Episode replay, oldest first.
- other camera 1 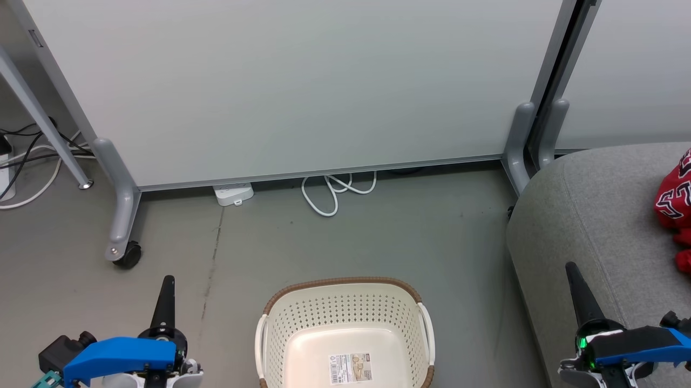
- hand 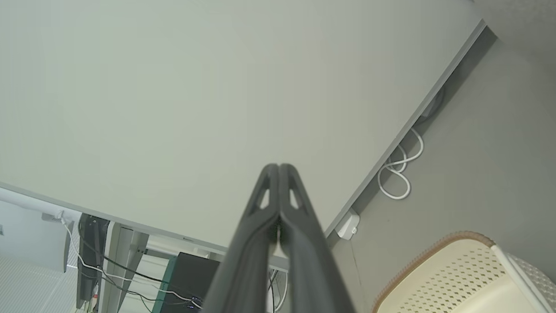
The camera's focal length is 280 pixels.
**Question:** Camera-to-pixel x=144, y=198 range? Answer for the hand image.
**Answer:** 83.8 centimetres

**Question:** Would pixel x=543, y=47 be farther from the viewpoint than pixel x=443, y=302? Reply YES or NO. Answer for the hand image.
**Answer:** NO

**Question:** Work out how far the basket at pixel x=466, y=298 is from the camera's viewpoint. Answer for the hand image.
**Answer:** 48.3 centimetres

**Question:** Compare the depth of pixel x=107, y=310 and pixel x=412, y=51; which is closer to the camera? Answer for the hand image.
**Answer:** Pixel x=412, y=51

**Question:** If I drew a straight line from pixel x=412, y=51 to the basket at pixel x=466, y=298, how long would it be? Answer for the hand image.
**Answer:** 51.9 centimetres

